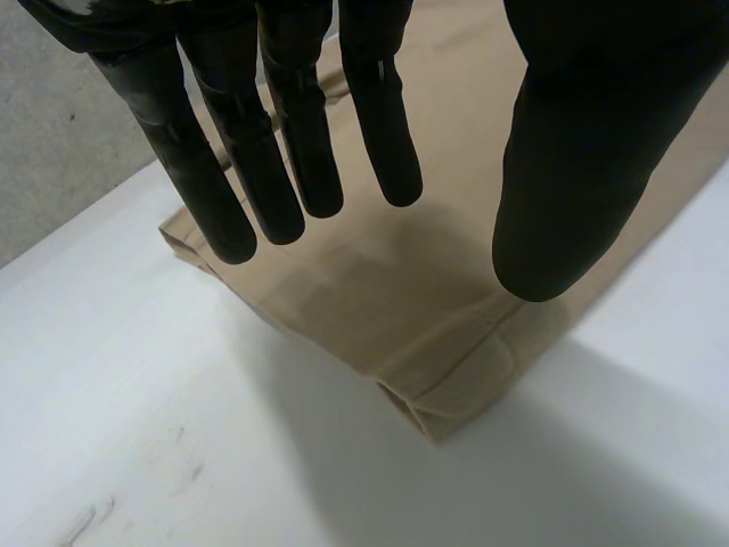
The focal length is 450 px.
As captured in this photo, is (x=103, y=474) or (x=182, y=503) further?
(x=103, y=474)

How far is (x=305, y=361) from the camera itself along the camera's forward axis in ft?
0.580

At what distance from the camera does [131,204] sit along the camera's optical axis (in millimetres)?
507

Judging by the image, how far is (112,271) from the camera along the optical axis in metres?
0.359

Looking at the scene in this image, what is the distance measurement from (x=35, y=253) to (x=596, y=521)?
65.9 cm

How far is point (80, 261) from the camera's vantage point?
0.431m

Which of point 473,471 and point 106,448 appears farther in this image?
point 106,448

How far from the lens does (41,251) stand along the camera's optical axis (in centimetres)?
54.8

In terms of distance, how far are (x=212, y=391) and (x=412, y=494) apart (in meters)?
0.102

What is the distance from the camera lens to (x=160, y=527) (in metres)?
0.148

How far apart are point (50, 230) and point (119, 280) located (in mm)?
380

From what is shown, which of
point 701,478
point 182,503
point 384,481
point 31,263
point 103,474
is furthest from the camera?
point 31,263

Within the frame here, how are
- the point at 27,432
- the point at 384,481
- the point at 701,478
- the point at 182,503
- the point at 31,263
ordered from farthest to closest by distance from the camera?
1. the point at 31,263
2. the point at 27,432
3. the point at 182,503
4. the point at 384,481
5. the point at 701,478

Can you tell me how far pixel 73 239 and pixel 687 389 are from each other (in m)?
0.583

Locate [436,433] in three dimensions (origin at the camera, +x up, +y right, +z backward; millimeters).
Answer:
(-45, 21, -129)

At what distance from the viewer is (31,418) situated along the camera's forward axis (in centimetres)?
23.9

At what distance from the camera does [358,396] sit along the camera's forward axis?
153mm

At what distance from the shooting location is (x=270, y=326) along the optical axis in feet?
0.668

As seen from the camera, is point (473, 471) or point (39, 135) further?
point (39, 135)

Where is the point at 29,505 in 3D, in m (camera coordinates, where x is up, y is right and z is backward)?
(-0.096, -0.141, -0.186)

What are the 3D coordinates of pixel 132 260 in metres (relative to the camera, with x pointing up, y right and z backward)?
(0.013, -0.185, -0.354)
